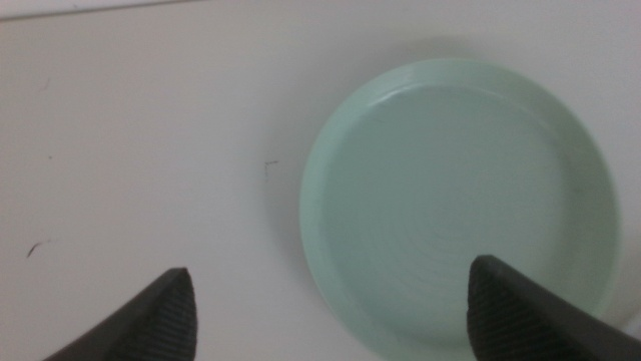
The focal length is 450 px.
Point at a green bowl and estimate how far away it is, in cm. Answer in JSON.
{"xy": [456, 202], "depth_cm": 29.5}
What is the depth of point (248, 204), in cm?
28.9
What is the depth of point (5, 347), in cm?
26.6
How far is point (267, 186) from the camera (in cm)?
29.2
